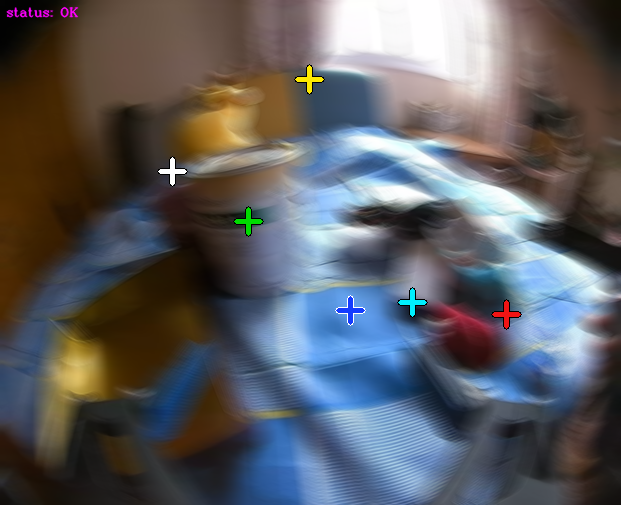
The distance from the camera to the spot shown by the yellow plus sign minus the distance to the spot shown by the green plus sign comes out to 539 mm.
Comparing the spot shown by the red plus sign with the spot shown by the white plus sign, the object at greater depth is the spot shown by the white plus sign.
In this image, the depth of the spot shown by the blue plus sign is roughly 273 mm.
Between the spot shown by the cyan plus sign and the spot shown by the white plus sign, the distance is 789 mm.
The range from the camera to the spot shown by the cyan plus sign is 260 mm.
